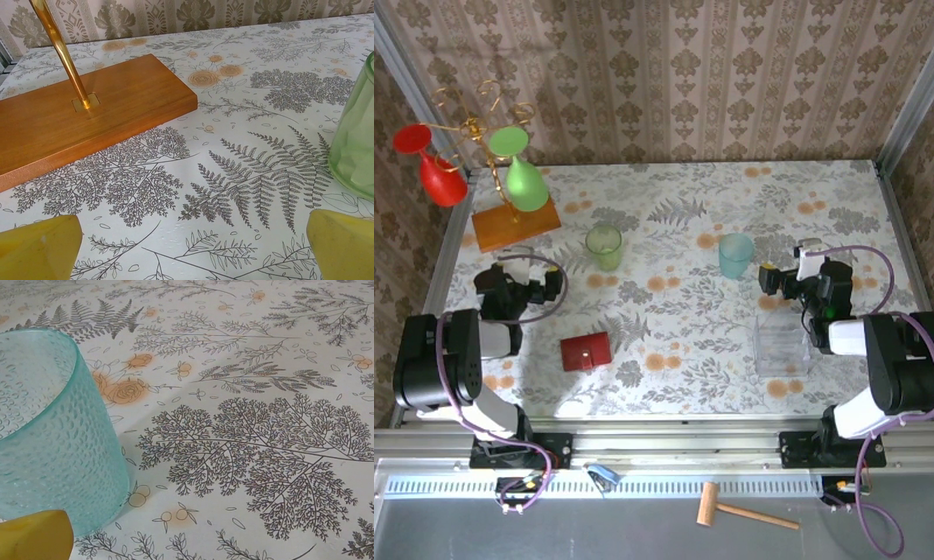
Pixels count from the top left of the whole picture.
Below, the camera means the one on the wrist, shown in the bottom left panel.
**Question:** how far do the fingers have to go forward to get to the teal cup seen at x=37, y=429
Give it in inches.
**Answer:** about 1.0in

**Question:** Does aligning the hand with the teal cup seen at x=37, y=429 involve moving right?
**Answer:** no

